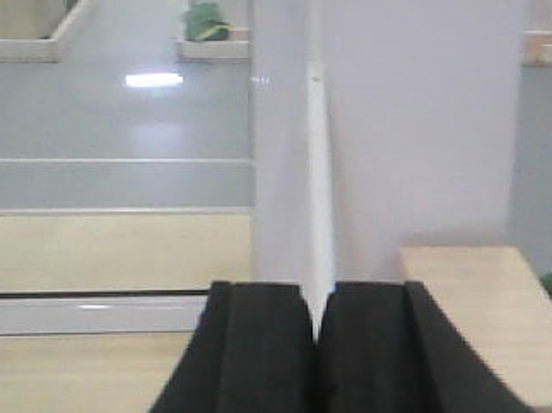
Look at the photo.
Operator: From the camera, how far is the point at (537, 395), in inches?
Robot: 49.2 inches
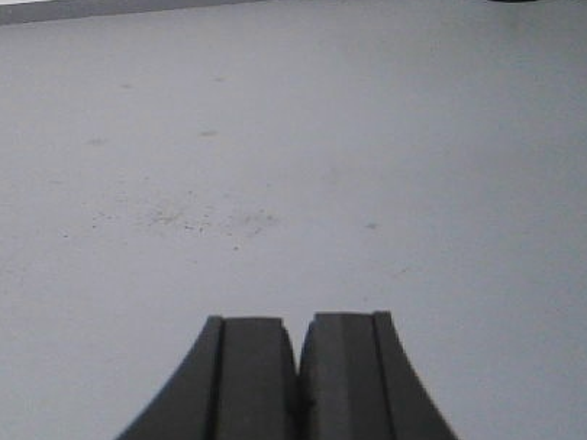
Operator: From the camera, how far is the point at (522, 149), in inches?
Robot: 78.9 inches
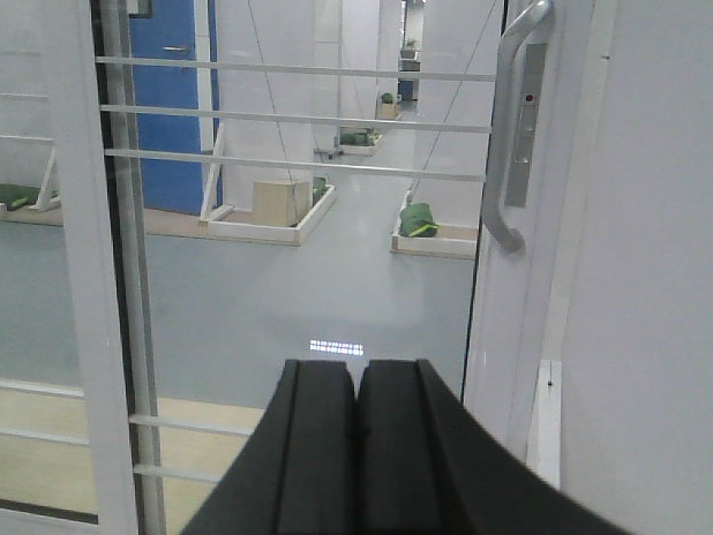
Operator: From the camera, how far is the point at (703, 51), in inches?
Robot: 26.8 inches
